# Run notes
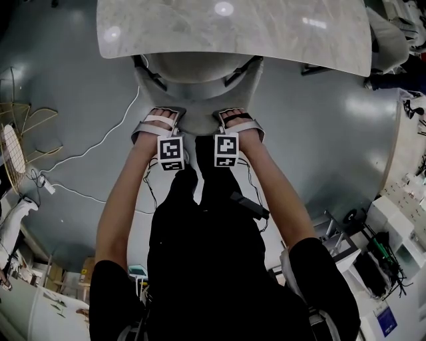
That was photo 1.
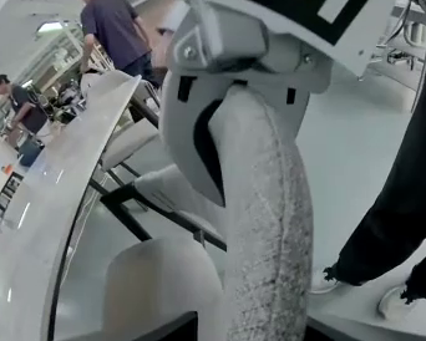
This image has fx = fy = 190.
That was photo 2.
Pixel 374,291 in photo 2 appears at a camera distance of 48 centimetres.
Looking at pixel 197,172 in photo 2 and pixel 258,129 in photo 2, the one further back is pixel 197,172 in photo 2.
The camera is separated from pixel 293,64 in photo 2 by 12 centimetres.
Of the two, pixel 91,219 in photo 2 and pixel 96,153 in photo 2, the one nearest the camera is pixel 96,153 in photo 2.
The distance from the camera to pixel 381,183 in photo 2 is 78 centimetres.
